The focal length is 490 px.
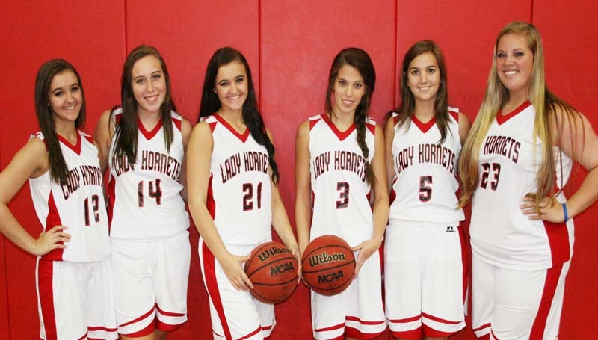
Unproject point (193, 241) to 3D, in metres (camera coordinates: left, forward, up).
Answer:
(0.56, 2.59, -0.38)

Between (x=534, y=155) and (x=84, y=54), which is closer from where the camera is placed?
(x=534, y=155)

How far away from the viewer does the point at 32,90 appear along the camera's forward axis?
8.24 feet

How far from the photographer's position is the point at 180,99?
8.27 ft

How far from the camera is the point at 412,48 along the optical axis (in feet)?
7.08

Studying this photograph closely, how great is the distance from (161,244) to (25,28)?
4.58 ft

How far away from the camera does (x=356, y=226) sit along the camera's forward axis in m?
2.10

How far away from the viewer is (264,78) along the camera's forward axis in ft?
8.21

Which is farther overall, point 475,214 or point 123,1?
point 123,1

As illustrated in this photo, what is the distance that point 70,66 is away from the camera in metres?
1.95

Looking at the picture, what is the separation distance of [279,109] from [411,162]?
2.52 feet

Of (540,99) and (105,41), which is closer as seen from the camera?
(540,99)

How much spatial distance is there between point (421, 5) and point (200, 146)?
135 centimetres

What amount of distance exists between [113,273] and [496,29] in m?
2.15

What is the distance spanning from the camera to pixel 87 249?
1910 millimetres

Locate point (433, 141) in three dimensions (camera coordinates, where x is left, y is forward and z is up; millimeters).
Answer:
(-584, 2123, 124)

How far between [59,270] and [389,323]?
1368mm

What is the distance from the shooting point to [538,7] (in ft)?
8.12

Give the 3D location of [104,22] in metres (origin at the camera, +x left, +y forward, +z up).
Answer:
(0.99, 2.47, 0.75)

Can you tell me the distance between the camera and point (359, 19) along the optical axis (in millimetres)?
2469

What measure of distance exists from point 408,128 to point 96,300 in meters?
1.50
